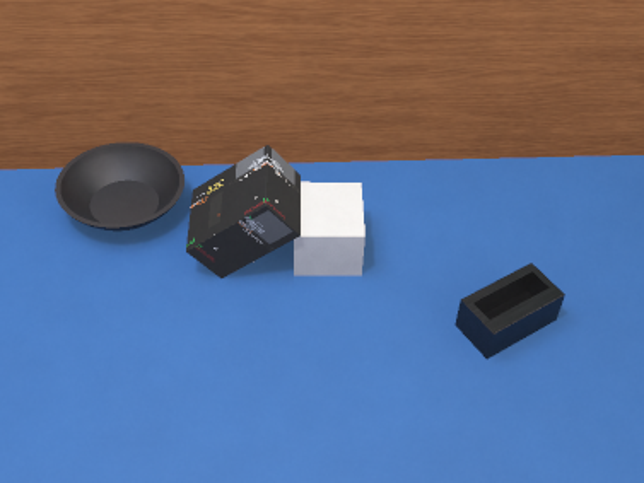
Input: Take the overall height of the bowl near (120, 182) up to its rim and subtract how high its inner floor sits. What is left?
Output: 2.1 centimetres
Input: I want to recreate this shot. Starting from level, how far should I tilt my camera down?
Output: 46°
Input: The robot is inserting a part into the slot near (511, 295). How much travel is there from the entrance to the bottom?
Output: 2.1 centimetres
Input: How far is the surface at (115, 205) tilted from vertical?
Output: 90°
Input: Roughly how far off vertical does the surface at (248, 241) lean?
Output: 0°
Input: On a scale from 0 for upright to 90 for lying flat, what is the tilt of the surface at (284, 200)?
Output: 39°
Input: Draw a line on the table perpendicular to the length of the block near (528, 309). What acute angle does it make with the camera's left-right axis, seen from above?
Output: 56°
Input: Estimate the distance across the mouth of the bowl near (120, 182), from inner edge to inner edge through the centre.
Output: 8.5 centimetres
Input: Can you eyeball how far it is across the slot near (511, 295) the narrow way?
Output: 1.8 centimetres
